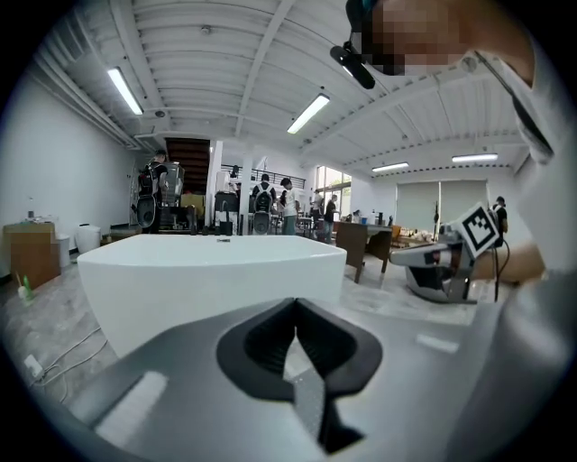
Estimate, in the real 3D scene, the distance from the spot at pixel (216, 186) to the spot at pixel (411, 236). Report lengths in cm. Leave out the unit. 675
How far is the spot at pixel (328, 282) away from the spot at pixel (380, 126)? Report lengths in cm. Leave out the unit. 323
Distance from the spot at pixel (196, 142) to the spot at pixel (198, 198)? Report lengths in cm. Leave out the unit. 163
Measured from the camera, is the spot at pixel (328, 282) farther than the spot at pixel (198, 198)? No
